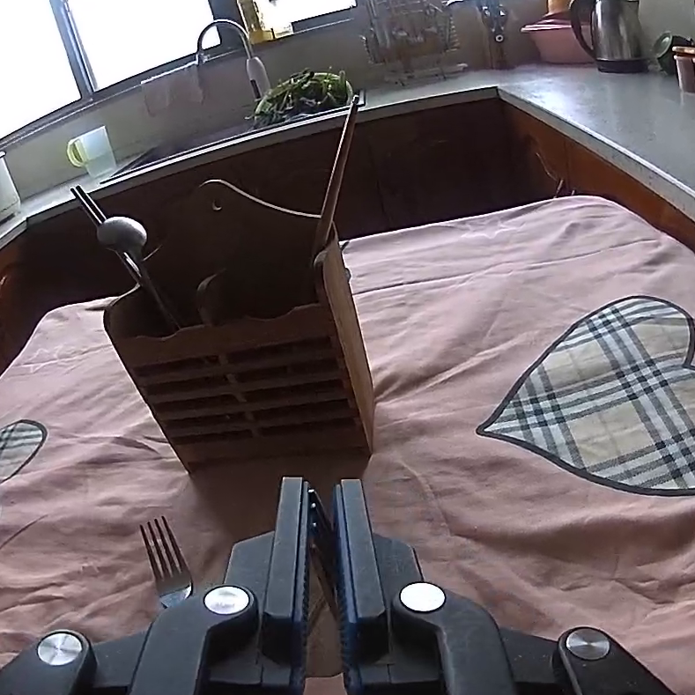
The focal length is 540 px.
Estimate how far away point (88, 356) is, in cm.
60.6
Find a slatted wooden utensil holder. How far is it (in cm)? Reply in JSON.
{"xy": [266, 370], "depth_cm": 33.3}
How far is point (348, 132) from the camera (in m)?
0.310
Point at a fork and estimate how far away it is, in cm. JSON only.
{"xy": [163, 553], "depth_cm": 32.5}
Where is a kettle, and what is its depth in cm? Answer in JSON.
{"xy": [609, 12], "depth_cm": 105.4}
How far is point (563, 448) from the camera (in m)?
0.309
